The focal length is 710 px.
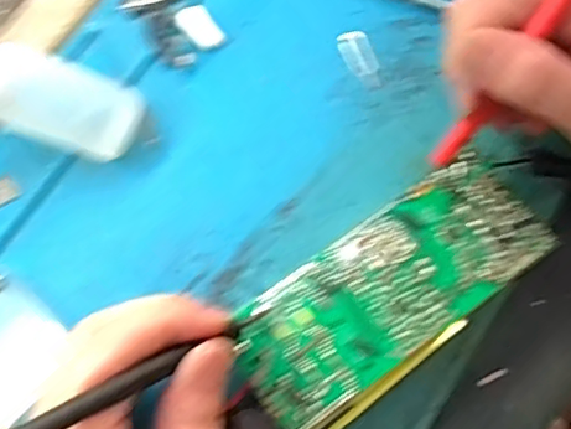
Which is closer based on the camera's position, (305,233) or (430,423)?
(430,423)

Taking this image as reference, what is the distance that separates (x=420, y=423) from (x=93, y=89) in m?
0.21

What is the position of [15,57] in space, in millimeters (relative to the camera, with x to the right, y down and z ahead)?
(-117, -69, 320)

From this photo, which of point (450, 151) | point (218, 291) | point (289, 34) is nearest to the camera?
point (450, 151)

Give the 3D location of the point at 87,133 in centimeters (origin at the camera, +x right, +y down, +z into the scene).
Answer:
(-9.1, -3.8, 33.8)

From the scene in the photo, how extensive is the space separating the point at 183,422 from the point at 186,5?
0.21 metres

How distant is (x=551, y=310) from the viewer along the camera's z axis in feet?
1.00

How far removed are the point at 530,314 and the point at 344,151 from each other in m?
0.11

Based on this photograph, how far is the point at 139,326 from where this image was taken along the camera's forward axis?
253mm

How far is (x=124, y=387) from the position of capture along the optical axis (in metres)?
0.24

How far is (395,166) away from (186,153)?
10.2cm

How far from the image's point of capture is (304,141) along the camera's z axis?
1.137 ft

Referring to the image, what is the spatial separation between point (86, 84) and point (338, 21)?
127 mm

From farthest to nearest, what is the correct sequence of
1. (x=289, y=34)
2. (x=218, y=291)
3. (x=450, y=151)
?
(x=289, y=34) > (x=218, y=291) > (x=450, y=151)

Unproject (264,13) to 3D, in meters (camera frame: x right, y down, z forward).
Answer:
(-0.010, -0.104, 0.368)

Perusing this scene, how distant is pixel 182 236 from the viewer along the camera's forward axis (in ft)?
1.12

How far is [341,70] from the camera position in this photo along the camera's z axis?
0.35 meters

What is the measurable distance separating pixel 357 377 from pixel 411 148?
0.11 metres

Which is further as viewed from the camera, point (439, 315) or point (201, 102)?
point (201, 102)

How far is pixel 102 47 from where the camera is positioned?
37.1 centimetres

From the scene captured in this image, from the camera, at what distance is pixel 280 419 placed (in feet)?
0.93

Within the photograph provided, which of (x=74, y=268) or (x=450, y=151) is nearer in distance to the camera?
(x=450, y=151)

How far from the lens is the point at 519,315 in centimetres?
30.7
